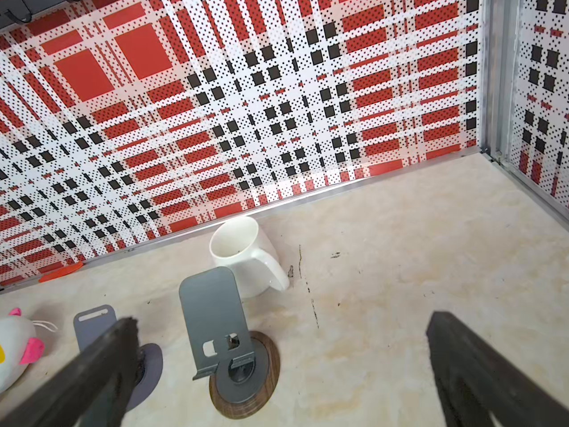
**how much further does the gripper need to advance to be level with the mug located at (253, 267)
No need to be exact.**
around 27 centimeters

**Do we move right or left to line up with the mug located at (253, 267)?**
left

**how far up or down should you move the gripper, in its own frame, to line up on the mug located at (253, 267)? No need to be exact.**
down: 23 centimeters

